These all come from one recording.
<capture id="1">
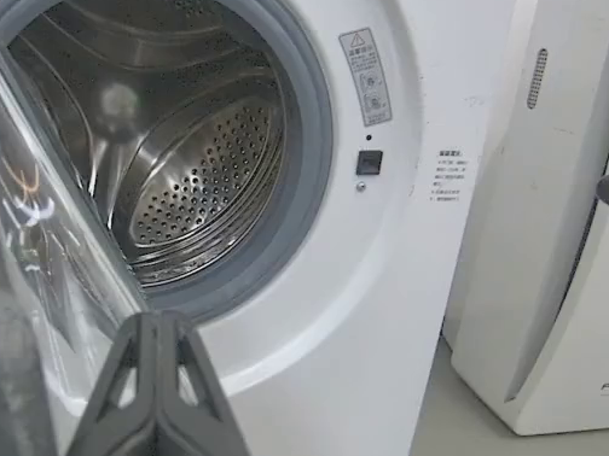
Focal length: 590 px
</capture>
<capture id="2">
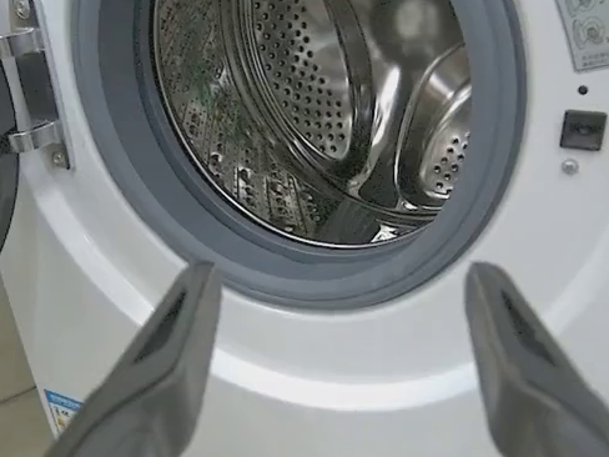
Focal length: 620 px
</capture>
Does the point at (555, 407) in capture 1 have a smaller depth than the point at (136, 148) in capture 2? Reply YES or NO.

NO.

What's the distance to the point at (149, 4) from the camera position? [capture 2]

49.5 cm.

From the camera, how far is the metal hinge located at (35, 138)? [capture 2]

50.3 cm.

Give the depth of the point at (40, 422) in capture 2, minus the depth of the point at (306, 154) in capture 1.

30.2 cm.

